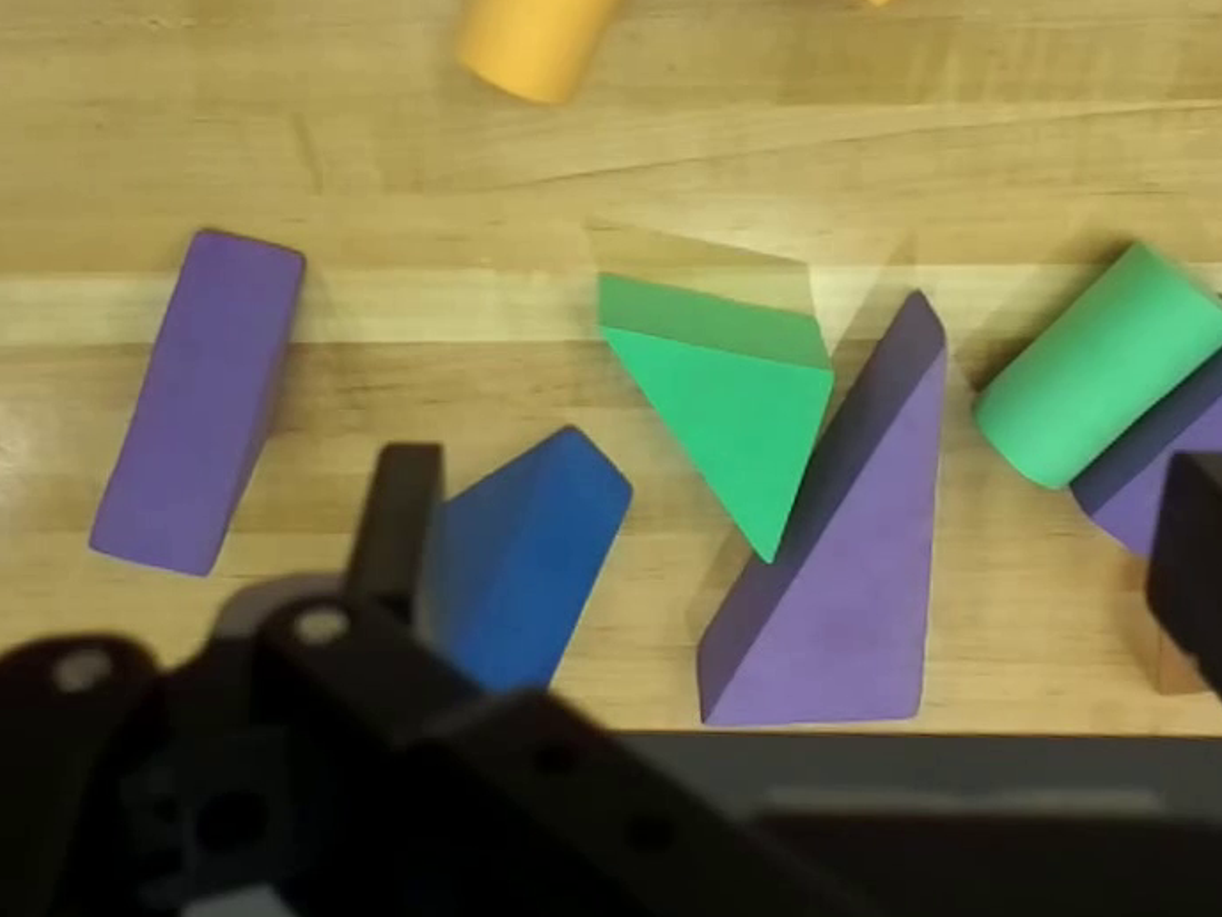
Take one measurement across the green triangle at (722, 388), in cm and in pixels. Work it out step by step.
True size: about 5.9 cm
Edges: (668, 428), (816, 322)
Apparent size = sqrt((816 - 668)^2 + (428 - 322)^2) = 182 px
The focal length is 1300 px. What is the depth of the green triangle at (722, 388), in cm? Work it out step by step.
Distance = focal length * true size / apparent size = 1300 * 5.9 / 182 = 42.1 cm
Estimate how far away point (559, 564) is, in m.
0.416
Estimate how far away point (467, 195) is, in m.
0.406
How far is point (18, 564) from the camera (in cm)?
48.2
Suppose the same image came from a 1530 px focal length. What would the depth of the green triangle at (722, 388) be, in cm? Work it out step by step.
Distance = focal length * true size / apparent size = 1530 * 5.9 / 182 = 49.6 cm
